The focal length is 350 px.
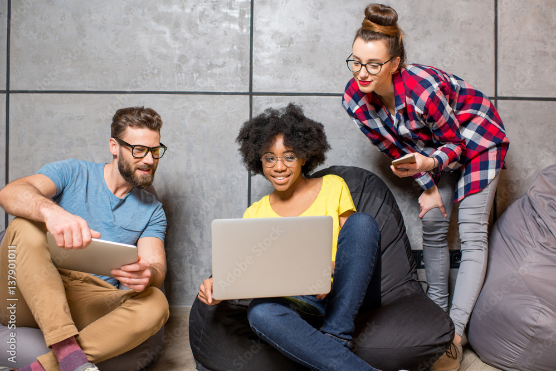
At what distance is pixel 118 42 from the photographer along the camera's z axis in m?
2.09

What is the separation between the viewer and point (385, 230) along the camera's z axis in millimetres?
1755

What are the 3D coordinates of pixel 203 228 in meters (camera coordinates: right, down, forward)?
(-0.46, 0.27, 2.15)

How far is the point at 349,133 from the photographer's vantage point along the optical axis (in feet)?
7.03

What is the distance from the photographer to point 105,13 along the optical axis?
2075 mm

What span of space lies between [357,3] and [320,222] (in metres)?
1.60

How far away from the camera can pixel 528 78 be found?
2.15 metres

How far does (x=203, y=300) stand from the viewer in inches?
50.5

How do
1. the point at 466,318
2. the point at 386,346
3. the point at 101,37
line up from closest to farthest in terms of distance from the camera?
the point at 386,346, the point at 466,318, the point at 101,37

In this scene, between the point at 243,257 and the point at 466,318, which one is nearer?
the point at 243,257

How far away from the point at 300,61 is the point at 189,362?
1717 millimetres

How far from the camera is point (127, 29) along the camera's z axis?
2.08 meters

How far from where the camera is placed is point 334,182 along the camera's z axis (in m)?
1.61

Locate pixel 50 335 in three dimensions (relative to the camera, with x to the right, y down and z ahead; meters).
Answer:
(-0.73, 0.48, 1.12)

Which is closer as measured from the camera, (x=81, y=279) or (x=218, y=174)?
(x=81, y=279)

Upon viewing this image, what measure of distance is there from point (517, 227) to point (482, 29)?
1210 millimetres

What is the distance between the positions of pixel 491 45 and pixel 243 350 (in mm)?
2205

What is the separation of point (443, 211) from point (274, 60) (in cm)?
127

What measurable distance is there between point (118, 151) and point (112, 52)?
2.84ft

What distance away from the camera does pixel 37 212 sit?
121cm

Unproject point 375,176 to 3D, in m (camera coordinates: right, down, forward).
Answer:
(0.53, -0.05, 1.90)

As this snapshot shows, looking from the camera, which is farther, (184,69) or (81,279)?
(184,69)

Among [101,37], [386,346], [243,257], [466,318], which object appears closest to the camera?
[243,257]
